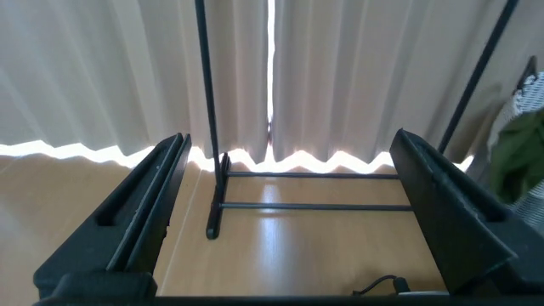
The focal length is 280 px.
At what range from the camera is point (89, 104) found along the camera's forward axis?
1091 mm

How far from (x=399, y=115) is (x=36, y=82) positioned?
1.395 m

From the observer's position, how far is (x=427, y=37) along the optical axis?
2.943ft

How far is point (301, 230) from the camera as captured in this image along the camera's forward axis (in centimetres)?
93.6

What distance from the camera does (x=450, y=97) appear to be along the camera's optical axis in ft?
3.273

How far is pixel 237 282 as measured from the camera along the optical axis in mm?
795

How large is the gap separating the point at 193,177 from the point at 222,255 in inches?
15.02

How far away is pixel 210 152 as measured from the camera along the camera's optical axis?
3.814 feet

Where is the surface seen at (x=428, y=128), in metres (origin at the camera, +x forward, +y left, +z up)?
(1.084, -0.610, 0.092)

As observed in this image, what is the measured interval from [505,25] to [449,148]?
0.556 metres

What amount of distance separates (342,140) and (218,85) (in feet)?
1.789

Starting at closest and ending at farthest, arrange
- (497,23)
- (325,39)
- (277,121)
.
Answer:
1. (497,23)
2. (325,39)
3. (277,121)

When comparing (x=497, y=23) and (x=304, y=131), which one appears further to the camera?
(x=304, y=131)

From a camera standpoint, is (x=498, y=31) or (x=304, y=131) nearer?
(x=498, y=31)

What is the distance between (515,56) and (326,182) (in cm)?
73.7

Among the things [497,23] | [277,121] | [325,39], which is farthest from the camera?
[277,121]

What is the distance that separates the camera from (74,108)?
109.9 centimetres

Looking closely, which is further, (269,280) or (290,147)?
(290,147)

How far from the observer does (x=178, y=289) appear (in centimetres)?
77.8

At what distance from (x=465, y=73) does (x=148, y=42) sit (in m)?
1.061

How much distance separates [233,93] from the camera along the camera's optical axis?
41.44 inches

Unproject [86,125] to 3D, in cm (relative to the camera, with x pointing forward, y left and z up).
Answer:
(114.8, 77.1, 11.2)

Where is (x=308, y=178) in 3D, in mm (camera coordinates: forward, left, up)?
(1127, -149, -107)
